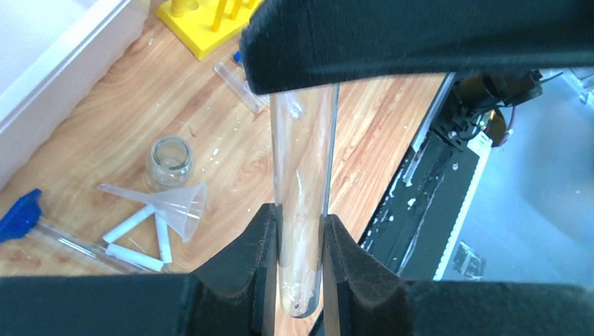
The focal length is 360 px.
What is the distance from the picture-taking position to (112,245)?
0.350m

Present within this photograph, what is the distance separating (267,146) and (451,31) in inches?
15.20

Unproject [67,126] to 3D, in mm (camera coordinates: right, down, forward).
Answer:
(-235, -43, 370)

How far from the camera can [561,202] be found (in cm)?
63.8

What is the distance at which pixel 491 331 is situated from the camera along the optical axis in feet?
0.099

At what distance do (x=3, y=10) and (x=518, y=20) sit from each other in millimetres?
478

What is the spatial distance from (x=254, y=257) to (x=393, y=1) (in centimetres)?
6.6

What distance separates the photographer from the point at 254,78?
0.070 metres

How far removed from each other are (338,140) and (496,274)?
0.320 m

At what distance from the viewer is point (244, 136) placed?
17.35 inches

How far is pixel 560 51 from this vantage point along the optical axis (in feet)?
0.215

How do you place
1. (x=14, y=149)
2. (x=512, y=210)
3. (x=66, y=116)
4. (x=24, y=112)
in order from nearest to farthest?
(x=24, y=112) < (x=14, y=149) < (x=66, y=116) < (x=512, y=210)

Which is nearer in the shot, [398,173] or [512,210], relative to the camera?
[398,173]

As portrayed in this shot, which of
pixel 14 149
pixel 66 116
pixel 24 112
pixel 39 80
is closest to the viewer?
pixel 39 80

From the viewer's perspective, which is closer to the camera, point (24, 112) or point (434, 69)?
point (434, 69)

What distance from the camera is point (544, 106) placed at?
2.275 feet

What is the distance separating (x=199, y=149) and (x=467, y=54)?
37.6 centimetres

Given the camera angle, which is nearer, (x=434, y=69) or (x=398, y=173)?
(x=434, y=69)

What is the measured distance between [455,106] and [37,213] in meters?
0.574

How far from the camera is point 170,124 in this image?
16.18 inches

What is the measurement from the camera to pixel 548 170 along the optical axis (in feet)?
2.124

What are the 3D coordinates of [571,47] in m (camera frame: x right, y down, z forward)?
(0.051, -0.022, 0.065)

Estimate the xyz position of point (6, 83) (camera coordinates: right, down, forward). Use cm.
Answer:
(-28.7, -8.3, 35.6)
